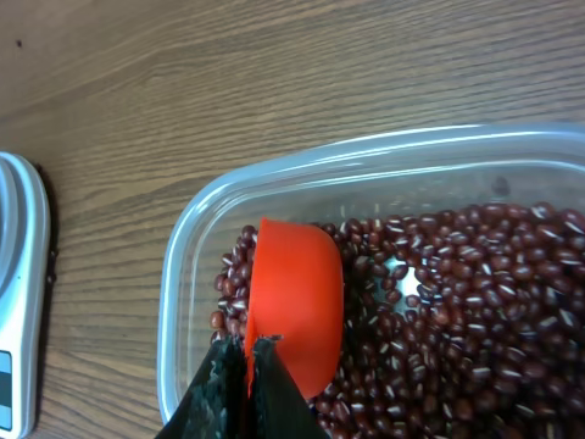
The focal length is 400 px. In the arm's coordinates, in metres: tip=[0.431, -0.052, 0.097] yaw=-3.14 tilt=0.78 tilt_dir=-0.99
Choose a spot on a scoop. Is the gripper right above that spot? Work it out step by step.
Scoop: at (296, 303)
Spot straight below the gripper: (302, 349)
Offset right in the picture ≈ 0.000 m
Offset up in the picture ≈ 0.014 m
Picture right, in the arm's axes = (cos(yaw), sin(yaw)) = (cos(-3.14), sin(-3.14)) = (-1.000, -0.002)
Picture up, in the arm's axes = (-sin(yaw), cos(yaw)) = (0.002, -1.000)
Move = offset right × picture right + offset up × picture up = 0.000 × (-1.000, -0.002) + 0.014 × (0.002, -1.000) = (0.000, -0.014) m
Target = tip + move = (0.431, -0.052) + (0.000, -0.014) = (0.431, -0.066) m
Distance to move = √(0.000² + (-0.014)²) = 0.014 m
Lined up (within 0.02 m)? 0.014 < 0.02, so yes
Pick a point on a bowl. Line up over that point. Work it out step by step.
Bowl: at (416, 171)
Spot straight below the gripper: (302, 349)
Offset right in the picture ≈ 0.036 m
Offset up in the picture ≈ 0.054 m
Picture right, in the arm's axes = (cos(yaw), sin(yaw)) = (cos(-3.14), sin(-3.14)) = (-1.000, -0.002)
Picture up, in the arm's axes = (-sin(yaw), cos(yaw)) = (0.002, -1.000)
Move = offset right × picture right + offset up × picture up = 0.036 × (-1.000, -0.002) + 0.054 × (0.002, -1.000) = (-0.036, -0.054) m
Target = tip + move = (0.431, -0.052) + (-0.036, -0.054) = (0.395, -0.106) m
Distance to move = √((-0.036)² + (-0.054)²) = 0.065 m
Lined up to begin with (within 0.02 m)? 0.065 ≥ 0.02, so no
